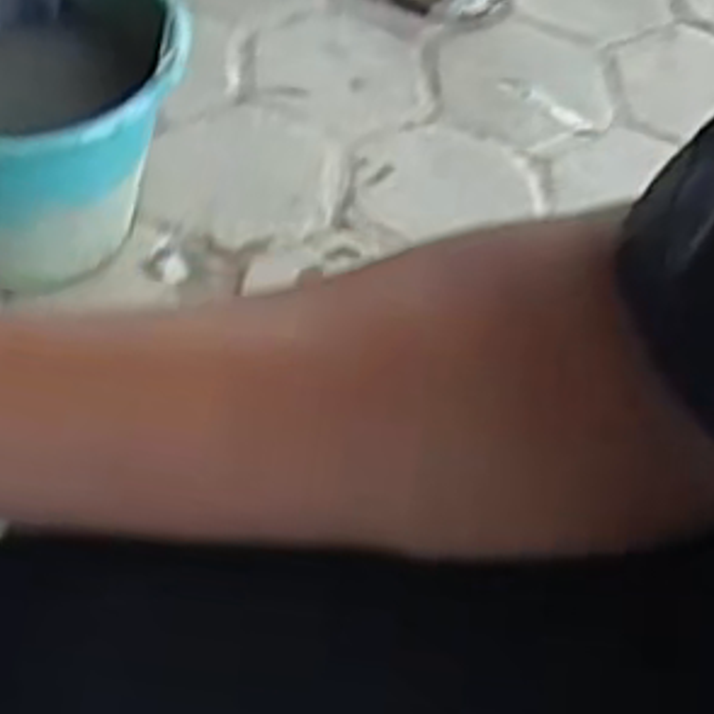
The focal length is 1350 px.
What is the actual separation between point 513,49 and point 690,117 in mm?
200

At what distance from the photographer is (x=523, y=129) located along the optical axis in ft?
4.493

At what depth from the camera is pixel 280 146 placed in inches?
52.86

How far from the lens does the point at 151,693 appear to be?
1.447 feet

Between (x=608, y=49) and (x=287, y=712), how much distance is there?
114.8cm

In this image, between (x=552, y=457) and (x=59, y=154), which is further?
(x=59, y=154)

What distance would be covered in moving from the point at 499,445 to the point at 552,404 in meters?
0.020

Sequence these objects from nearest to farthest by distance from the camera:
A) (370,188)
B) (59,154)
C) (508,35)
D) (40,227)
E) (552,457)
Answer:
(552,457) < (59,154) < (40,227) < (370,188) < (508,35)

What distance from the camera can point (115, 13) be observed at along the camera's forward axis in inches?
47.62

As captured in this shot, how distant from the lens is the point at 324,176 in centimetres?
136.2

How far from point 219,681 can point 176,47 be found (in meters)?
0.728

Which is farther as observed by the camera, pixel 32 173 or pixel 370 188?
pixel 370 188

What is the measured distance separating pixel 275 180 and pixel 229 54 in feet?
0.552

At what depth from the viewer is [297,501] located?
0.412 meters

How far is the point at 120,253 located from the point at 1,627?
2.617 feet

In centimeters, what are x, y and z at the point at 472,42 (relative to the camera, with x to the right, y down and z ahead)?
(12.5, -34.0, 143.2)

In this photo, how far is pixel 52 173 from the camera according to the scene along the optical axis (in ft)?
3.472

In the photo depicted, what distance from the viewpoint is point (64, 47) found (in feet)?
3.994

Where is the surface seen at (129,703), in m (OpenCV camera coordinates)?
(-0.072, 0.107, 0.439)

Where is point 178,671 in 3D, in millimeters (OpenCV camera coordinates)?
(-57, 99, 444)

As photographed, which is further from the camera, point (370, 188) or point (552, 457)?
point (370, 188)

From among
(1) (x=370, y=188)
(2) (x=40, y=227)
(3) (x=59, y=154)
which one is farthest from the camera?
(1) (x=370, y=188)

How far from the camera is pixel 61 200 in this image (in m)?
1.118
